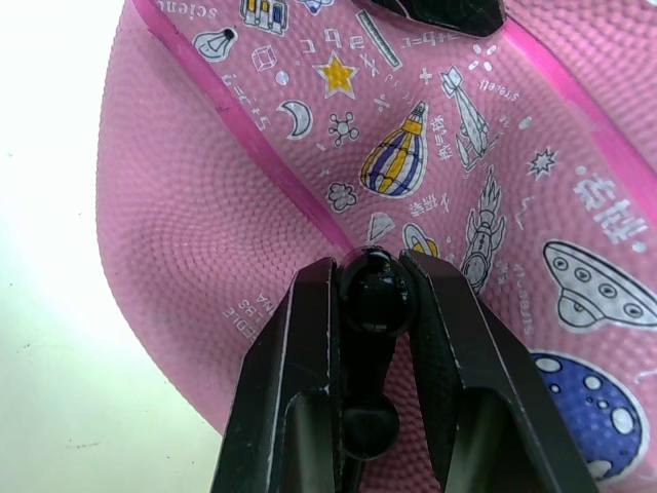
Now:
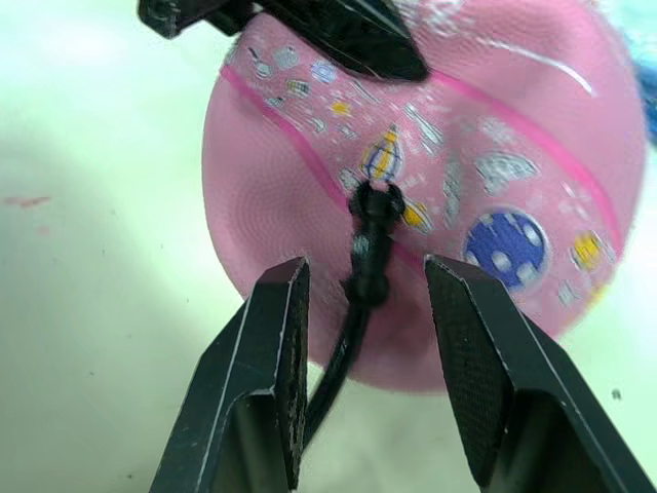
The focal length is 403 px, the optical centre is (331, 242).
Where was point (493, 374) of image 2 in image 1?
on the gripper
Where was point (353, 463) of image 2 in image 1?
out of view
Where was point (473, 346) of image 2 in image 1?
on the gripper
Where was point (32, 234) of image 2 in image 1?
out of view
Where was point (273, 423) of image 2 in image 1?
on the gripper
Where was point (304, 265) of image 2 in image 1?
on the gripper
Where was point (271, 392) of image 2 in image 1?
on the gripper
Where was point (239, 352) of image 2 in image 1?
on the gripper
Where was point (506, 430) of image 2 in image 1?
on the gripper
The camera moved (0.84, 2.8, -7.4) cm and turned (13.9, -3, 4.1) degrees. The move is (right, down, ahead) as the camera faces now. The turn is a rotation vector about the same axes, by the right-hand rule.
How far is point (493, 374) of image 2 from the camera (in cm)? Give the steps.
In image 1: it moves with the camera, so can't triangulate
Depth ≈ 6.4 cm
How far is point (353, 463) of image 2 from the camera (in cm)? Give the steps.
In image 1: out of view, so can't triangulate
Depth ≈ 17.1 cm
